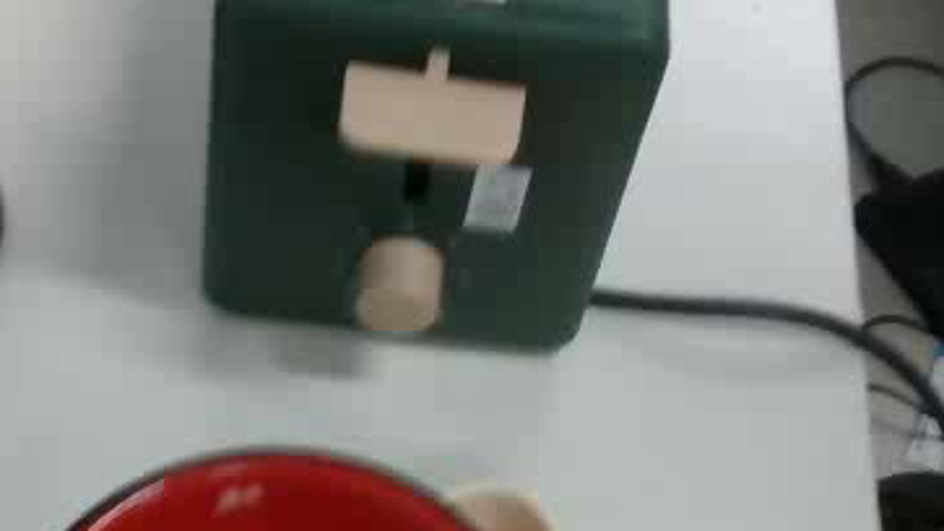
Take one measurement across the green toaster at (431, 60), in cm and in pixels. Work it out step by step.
Actual span ≈ 12.4 cm
Opposite edges: (214, 50), (661, 72)
Span in the image = sqrt((661 - 214)^2 + (72 - 50)^2) = 448 px
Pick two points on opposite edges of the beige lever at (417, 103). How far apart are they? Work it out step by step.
Actual span ≈ 4.8 cm
Opposite edges: (345, 93), (522, 119)
Span in the image = sqrt((522 - 345)^2 + (119 - 93)^2) = 179 px
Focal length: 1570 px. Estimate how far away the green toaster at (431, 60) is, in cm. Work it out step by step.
Depth = focal length * actual span / span in the image = 1570 * 12.4 / 448 = 43.5 cm
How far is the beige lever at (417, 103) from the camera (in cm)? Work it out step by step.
Depth = focal length * actual span / span in the image = 1570 * 4.8 / 179 = 42.1 cm
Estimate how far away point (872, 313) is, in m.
1.296
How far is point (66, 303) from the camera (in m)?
0.555
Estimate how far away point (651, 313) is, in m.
0.572
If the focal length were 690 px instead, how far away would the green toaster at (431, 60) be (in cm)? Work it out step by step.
Depth = focal length * actual span / span in the image = 690 * 12.4 / 448 = 19.1 cm
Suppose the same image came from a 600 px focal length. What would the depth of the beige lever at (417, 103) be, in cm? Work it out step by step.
Depth = focal length * actual span / span in the image = 600 * 4.8 / 179 = 16.1 cm
